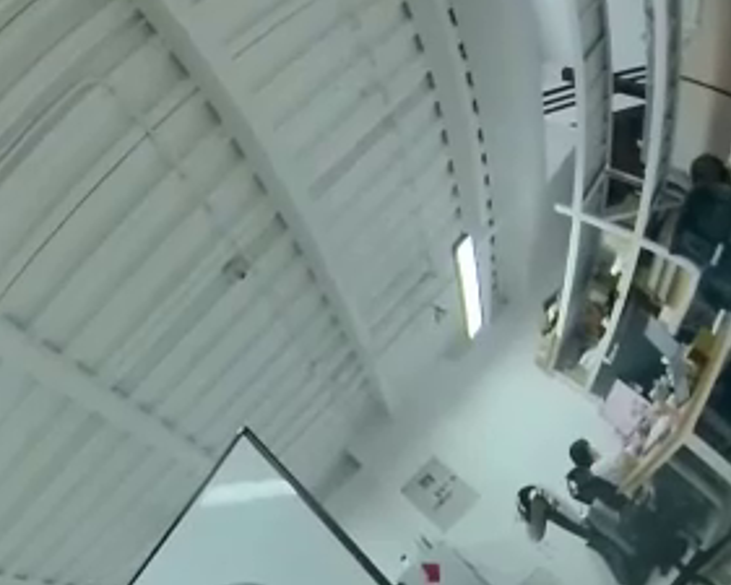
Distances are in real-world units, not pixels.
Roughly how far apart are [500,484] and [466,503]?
1.179ft

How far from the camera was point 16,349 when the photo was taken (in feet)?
4.054

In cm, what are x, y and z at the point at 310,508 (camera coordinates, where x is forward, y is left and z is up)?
(82.6, 9.6, -48.9)

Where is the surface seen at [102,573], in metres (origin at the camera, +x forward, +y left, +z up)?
(2.166, 2.032, -2.308)

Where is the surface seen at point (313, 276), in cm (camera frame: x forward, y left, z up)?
(279.3, 34.5, 11.1)

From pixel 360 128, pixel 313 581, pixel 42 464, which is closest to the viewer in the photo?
pixel 313 581

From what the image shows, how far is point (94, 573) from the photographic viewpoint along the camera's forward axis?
210.8 cm

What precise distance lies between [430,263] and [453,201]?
576mm

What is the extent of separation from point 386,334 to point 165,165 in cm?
251.7

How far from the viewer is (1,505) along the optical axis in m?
1.386

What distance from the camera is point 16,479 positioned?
144.8 centimetres

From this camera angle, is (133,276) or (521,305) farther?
(521,305)

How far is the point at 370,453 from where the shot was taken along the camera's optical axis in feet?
13.284

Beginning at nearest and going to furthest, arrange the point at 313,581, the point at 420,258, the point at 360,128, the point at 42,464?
1. the point at 313,581
2. the point at 42,464
3. the point at 360,128
4. the point at 420,258

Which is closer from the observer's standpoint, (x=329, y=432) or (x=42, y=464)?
(x=42, y=464)

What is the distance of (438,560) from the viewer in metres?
2.971

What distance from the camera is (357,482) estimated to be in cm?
385.8

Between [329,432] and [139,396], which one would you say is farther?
[329,432]

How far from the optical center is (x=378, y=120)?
9.112ft

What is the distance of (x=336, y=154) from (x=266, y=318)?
112.3cm

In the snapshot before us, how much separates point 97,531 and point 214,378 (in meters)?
1.532

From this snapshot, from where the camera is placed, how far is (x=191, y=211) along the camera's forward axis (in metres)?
1.940

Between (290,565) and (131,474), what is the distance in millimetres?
2029
